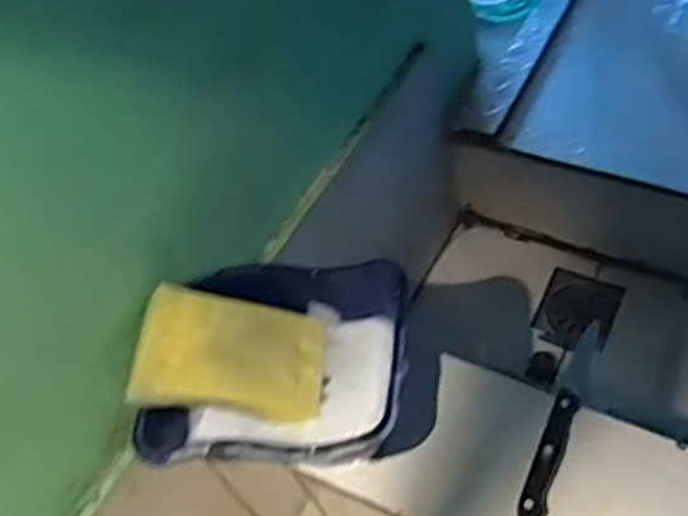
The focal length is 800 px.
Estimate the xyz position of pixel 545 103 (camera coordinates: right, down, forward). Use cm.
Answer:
(29.3, -22.4, 112.8)

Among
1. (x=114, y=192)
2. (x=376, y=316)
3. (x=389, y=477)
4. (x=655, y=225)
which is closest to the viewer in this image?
(x=389, y=477)

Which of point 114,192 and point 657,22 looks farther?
point 657,22

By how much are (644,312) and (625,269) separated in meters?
0.067

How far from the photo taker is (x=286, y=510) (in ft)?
3.462

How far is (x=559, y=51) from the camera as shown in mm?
1181

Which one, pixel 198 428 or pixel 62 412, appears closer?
pixel 198 428

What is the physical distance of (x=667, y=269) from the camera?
1.106m

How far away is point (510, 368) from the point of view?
3.622 ft

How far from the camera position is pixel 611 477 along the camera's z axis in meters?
0.629

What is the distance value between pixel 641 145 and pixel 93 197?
681 mm

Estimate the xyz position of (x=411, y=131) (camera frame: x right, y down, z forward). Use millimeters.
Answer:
(87, -165, 1039)

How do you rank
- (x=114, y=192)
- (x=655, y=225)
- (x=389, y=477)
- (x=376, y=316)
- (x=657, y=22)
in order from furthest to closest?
(x=657, y=22) > (x=655, y=225) > (x=114, y=192) > (x=376, y=316) > (x=389, y=477)

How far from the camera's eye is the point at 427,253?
118.5 cm

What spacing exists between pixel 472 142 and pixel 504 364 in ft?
1.018

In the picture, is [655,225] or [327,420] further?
[655,225]

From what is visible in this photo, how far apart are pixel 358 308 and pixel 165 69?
31.3cm

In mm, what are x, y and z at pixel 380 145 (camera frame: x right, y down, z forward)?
(44, -137, 974)

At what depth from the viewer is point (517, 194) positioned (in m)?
1.169

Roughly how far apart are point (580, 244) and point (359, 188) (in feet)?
1.327

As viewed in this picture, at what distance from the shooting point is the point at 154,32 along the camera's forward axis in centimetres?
82.0

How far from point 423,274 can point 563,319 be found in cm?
21.5

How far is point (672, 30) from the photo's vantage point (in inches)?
45.27
